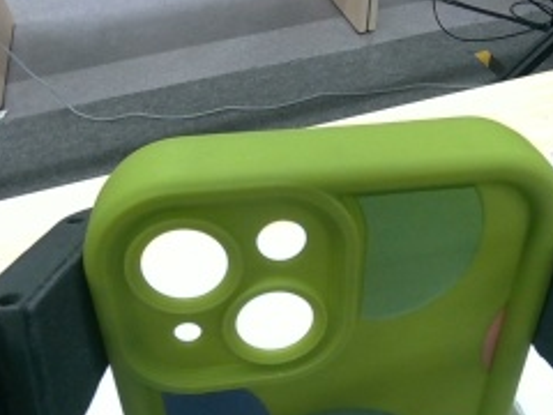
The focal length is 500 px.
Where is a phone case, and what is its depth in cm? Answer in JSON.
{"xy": [319, 261], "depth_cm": 6.9}
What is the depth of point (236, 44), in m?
1.665
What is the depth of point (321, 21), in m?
1.735
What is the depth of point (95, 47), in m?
1.698
